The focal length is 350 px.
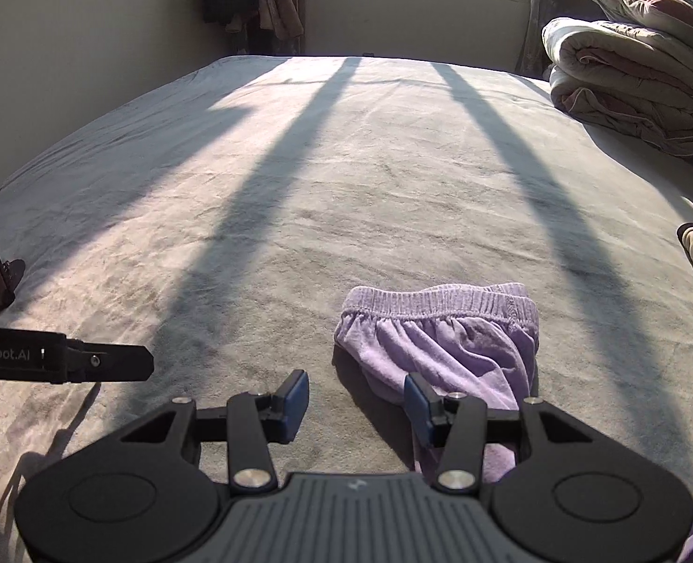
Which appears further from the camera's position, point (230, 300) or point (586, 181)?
point (586, 181)

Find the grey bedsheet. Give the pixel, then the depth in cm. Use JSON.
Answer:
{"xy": [305, 194], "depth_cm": 36.3}

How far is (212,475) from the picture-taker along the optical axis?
6.04 inches

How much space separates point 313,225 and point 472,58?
2232 millimetres

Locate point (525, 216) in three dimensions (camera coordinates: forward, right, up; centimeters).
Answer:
(32.4, 18.5, 6.9)

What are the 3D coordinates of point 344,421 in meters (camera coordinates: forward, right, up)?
(0.182, -0.002, -0.077)

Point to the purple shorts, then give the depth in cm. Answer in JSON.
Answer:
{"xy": [446, 338], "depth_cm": 17.8}

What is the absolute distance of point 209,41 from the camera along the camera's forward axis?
1846 millimetres

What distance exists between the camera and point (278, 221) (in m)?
0.326

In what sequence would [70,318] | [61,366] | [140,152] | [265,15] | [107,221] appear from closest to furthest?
[61,366] < [70,318] < [107,221] < [140,152] < [265,15]

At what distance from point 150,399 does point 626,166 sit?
74.1cm

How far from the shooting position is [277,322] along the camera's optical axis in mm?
237

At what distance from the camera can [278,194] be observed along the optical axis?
1.197 ft

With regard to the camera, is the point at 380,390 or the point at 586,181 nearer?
the point at 380,390

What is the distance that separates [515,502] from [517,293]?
183 millimetres

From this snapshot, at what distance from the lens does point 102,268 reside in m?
0.290

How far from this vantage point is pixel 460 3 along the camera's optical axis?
160.6 cm

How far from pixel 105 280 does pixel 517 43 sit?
242.4 cm

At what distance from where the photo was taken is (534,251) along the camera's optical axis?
0.929ft
